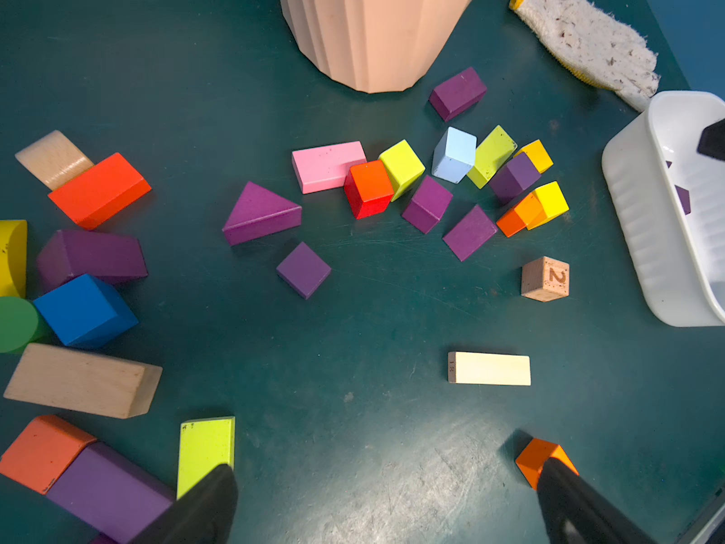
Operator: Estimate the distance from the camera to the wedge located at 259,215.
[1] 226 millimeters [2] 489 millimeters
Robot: 1
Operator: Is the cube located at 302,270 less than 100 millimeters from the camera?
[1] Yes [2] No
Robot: 2
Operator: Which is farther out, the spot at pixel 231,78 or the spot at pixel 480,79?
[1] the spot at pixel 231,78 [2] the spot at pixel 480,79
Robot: 2
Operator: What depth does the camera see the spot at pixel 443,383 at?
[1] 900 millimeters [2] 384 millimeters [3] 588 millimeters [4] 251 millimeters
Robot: 4
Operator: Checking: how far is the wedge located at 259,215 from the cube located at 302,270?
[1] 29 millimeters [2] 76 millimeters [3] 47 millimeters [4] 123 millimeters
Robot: 3
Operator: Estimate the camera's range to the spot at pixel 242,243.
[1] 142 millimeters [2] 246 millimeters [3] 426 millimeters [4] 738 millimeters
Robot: 2
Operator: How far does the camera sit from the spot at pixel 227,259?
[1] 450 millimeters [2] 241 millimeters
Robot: 2
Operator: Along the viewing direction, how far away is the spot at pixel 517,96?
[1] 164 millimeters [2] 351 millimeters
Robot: 2
